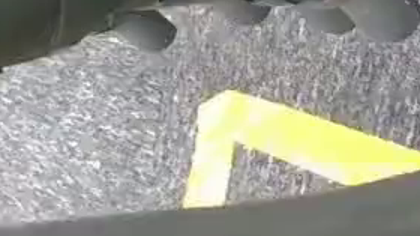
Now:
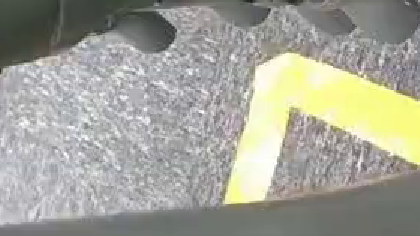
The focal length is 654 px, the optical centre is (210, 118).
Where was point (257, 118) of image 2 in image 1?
[203, 154]
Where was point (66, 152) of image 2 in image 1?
[19, 202]
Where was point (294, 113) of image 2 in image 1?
[238, 148]
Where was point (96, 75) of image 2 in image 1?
[44, 123]
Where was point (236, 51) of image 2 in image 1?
[178, 92]
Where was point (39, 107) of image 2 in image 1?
out of view
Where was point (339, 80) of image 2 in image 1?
[277, 113]
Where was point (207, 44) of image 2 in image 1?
[150, 87]
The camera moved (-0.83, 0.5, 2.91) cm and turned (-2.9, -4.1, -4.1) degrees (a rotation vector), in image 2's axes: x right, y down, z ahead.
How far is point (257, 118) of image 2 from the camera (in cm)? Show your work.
Same point in image 1: (203, 154)
Lens distortion: small
With the camera's turn undone = (203, 154) rotated by (2.9, 4.1, 4.1) degrees = (248, 122)
Disparity in x = 248 - 257 = -9 px, too small to triangulate
Depth ≈ 72.7 cm
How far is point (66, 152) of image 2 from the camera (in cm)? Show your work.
Same point in image 1: (19, 202)
Lens distortion: small
With the camera's turn undone = (19, 202) rotated by (2.9, 4.1, 4.1) degrees = (65, 155)
Disparity in y = 155 - 152 = 3 px, too small to triangulate
Depth ≈ 97.0 cm
